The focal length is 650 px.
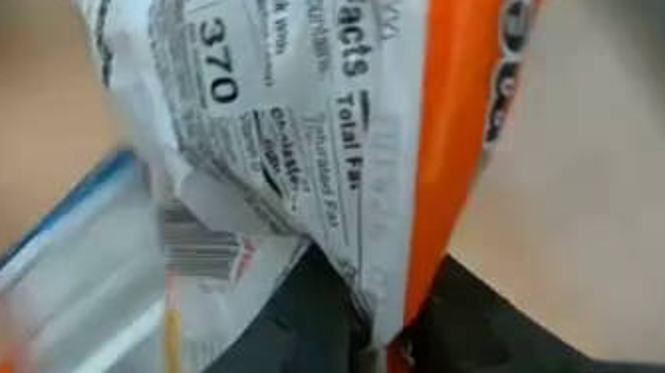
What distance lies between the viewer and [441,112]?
0.075 m

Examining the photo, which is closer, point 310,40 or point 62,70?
point 310,40

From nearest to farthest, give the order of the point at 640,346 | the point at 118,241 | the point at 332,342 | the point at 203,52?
the point at 332,342 → the point at 203,52 → the point at 118,241 → the point at 640,346

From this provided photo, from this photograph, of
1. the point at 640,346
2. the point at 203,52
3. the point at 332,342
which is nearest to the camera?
the point at 332,342

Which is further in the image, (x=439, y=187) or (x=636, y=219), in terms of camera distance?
(x=636, y=219)

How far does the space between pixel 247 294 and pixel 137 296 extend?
0.173 meters

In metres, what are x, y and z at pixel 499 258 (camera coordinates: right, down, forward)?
(0.082, 0.036, 0.328)

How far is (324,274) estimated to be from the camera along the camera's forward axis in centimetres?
8.6

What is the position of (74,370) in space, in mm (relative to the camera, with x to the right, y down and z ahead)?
(-103, 73, 254)

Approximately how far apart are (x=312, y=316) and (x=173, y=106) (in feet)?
0.148

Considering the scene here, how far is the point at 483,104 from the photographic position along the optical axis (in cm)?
7.5

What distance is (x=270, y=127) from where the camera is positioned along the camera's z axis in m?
0.089

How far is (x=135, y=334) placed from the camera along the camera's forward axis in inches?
10.25

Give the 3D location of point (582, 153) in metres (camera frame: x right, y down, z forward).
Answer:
(0.133, -0.018, 0.352)

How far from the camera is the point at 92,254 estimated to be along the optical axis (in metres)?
0.265

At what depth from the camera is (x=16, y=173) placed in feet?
0.960

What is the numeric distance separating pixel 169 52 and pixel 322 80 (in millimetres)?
32

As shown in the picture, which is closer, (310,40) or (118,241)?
(310,40)

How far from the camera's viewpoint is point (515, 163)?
0.346 m

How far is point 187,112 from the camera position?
0.100 meters

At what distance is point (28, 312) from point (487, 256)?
213mm

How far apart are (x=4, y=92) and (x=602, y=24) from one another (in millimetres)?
331

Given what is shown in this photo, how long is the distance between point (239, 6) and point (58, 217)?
0.211 m
